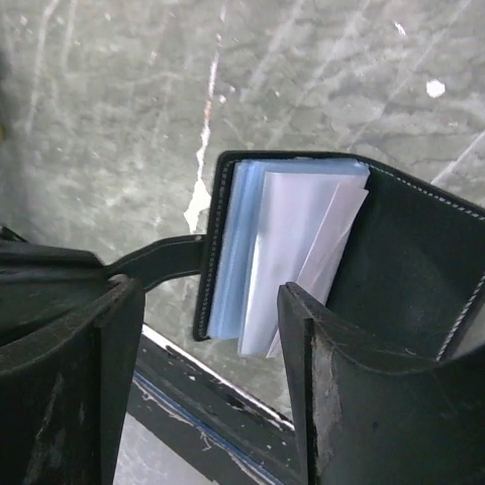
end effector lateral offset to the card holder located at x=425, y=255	Right by 9.5cm
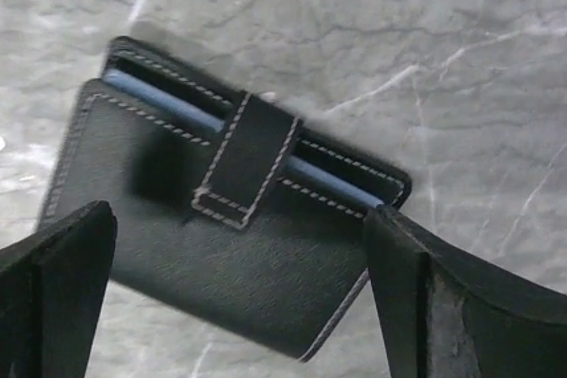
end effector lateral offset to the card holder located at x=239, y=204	Left by 0.4cm
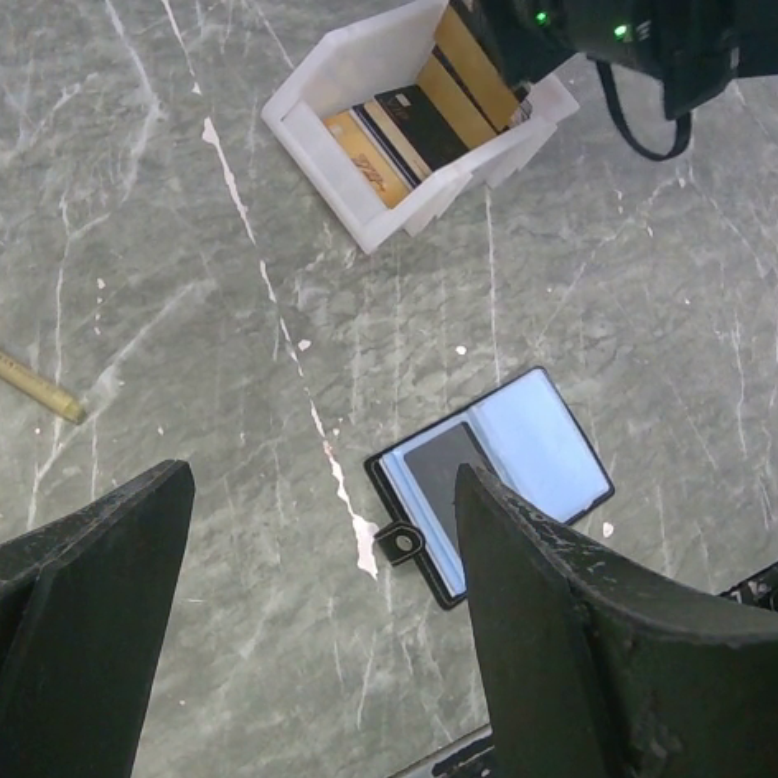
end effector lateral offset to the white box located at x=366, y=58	Right by 0.7cm
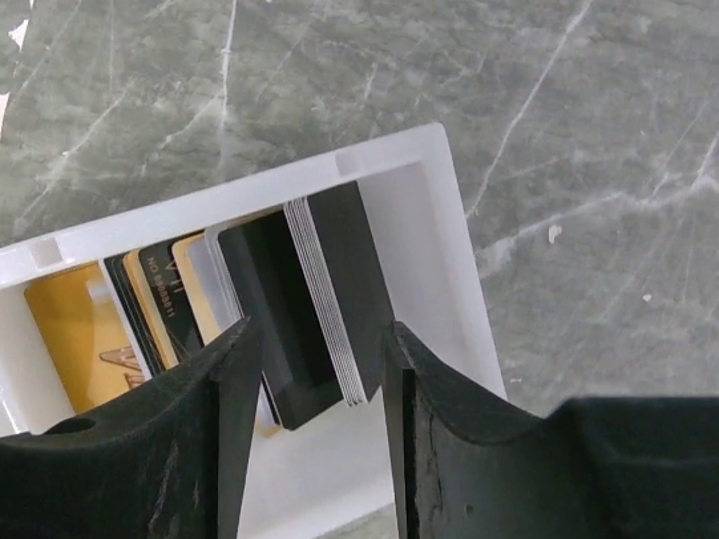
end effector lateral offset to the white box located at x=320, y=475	Left by 0.4cm
